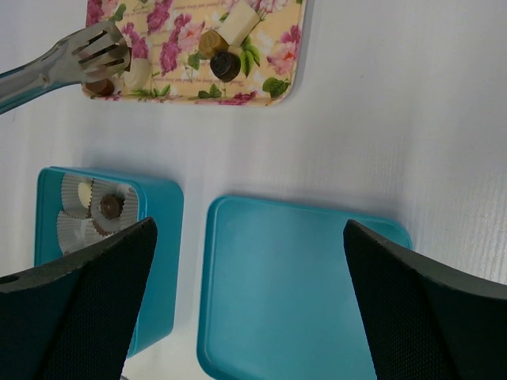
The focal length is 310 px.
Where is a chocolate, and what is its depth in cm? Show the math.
Location: (112, 203)
Endpoints: (108, 218), (113, 194)
Apparent size = √((113 - 108)² + (218 - 194)²) = 25 px
Real size ≈ 2.9 cm
Depth = focal length × real size / apparent size = 310 × 2.9 / 25 = 36.0 cm
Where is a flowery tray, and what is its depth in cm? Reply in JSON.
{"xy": [162, 29], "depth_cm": 34.1}
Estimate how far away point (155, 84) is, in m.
0.350
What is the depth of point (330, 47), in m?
0.258
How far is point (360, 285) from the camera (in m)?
0.127
